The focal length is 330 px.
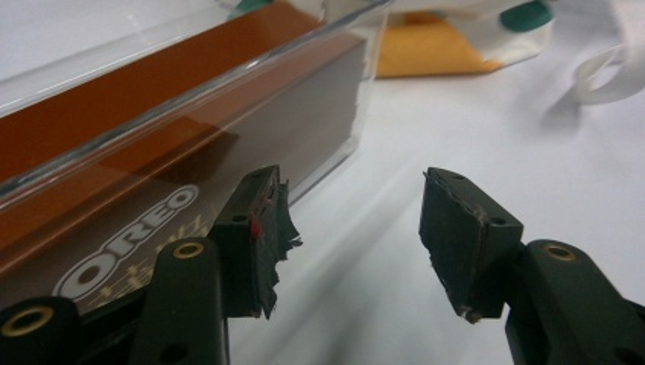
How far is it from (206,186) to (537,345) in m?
0.091

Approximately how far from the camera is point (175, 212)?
0.316 ft

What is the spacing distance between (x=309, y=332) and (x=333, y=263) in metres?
0.029

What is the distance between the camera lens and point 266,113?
0.350 feet

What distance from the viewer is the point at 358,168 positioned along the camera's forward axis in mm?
170

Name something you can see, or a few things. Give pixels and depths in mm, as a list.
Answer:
- Oreo box (143, 160): 83 mm

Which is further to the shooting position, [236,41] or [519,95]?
[519,95]

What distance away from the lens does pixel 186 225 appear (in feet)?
0.339

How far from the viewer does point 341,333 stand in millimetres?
121

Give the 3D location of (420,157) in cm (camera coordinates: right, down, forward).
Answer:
(5.3, -1.4, 17.8)

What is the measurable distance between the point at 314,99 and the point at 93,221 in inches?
3.15

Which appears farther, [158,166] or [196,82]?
[196,82]

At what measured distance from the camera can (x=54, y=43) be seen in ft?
0.727

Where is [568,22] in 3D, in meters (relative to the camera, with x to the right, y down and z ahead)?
(0.222, -0.145, 0.296)

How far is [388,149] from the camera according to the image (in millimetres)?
180

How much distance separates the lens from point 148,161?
0.083 meters

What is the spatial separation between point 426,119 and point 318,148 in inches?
3.34

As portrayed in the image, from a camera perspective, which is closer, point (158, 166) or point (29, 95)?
point (158, 166)
